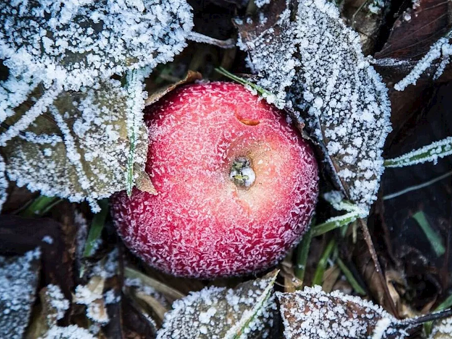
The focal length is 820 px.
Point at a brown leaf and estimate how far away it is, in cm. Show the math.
Position in the image: (172, 87)
Opposite edges: (144, 103), (200, 73)
Size in pixels = sqrt((200 - 144)^2 + (103 - 73)^2) = 64 px
Actual size: about 2.1 cm
Distance from the camera = focal length * actual size / size in pixels = 820 * 2.1 / 64 = 26.9 cm
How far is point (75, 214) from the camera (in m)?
0.29
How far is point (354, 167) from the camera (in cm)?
27.5
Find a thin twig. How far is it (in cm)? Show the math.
Position in the image: (378, 267)
Opposite edges: (361, 218), (394, 314)
Size in pixels = sqrt((394 - 361)^2 + (314 - 218)^2) = 102 px
Actual size: about 3.5 cm
Distance from the camera = focal length * actual size / size in pixels = 820 * 3.5 / 102 = 28.1 cm
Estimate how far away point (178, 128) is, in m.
0.26
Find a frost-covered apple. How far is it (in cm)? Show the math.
Position in the image: (219, 184)
Opposite edges: (164, 270), (269, 105)
Size in pixels = sqrt((269 - 164)^2 + (270 - 105)^2) = 196 px
Actual size: about 6.1 cm
Distance from the camera = focal length * actual size / size in pixels = 820 * 6.1 / 196 = 25.5 cm
